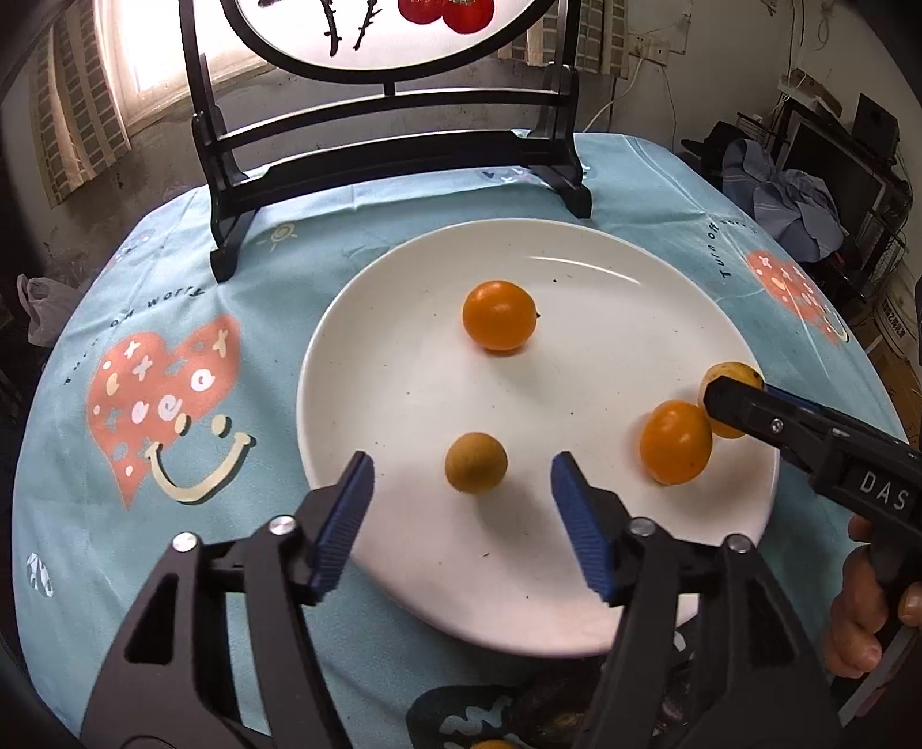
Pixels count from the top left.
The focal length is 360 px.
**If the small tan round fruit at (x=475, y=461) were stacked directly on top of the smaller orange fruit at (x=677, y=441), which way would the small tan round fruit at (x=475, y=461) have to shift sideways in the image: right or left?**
right

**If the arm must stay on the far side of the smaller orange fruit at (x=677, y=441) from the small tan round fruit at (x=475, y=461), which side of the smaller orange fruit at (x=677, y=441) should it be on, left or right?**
right

